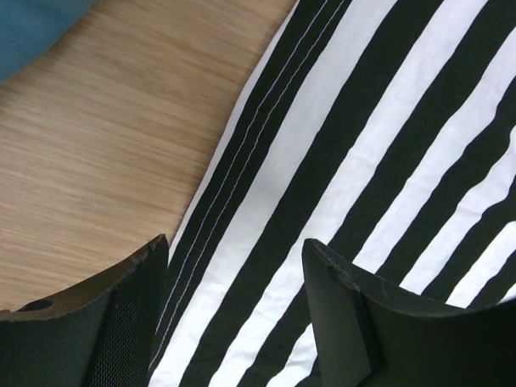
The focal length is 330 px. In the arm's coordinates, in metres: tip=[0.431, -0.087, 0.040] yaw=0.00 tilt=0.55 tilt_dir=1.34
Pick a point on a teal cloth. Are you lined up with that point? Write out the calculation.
Teal cloth: pixel (15, 29)
Spot straight below the gripper: (231, 221)
Offset right in the picture ≈ -0.075 m
Offset up in the picture ≈ 0.085 m
Picture right, in the arm's axes = (cos(yaw), sin(yaw)) = (cos(0.00), sin(0.00)) = (1.000, 0.000)
Picture up, in the arm's axes = (-sin(yaw), cos(yaw)) = (0.000, 1.000)
Move = offset right · picture right + offset up · picture up = -0.075 · (1.000, 0.000) + 0.085 · (0.000, 1.000) = (-0.075, 0.085) m
Goal = tip + move = (0.431, -0.087) + (-0.075, 0.085) = (0.356, -0.002) m
Distance to move = √((-0.075)² + 0.085²) = 0.113 m
Lined up (within 0.02 m)? 0.113 ≥ 0.02, so no
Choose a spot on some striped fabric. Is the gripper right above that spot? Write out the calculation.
Striped fabric: pixel (369, 137)
Spot straight below the gripper: (231, 221)
Offset right in the picture ≈ 0.069 m
Offset up in the picture ≈ 0.043 m
Picture right, in the arm's axes = (cos(yaw), sin(yaw)) = (cos(0.00), sin(0.00)) = (1.000, 0.000)
Picture up, in the arm's axes = (-sin(yaw), cos(yaw)) = (0.000, 1.000)
Move = offset right · picture right + offset up · picture up = 0.069 · (1.000, 0.000) + 0.043 · (0.000, 1.000) = (0.069, 0.043) m
Goal = tip + move = (0.431, -0.087) + (0.069, 0.043) = (0.500, -0.044) m
Distance to move = √(0.069² + 0.043²) = 0.081 m
Lined up (within 0.02 m)? 0.081 ≥ 0.02, so no
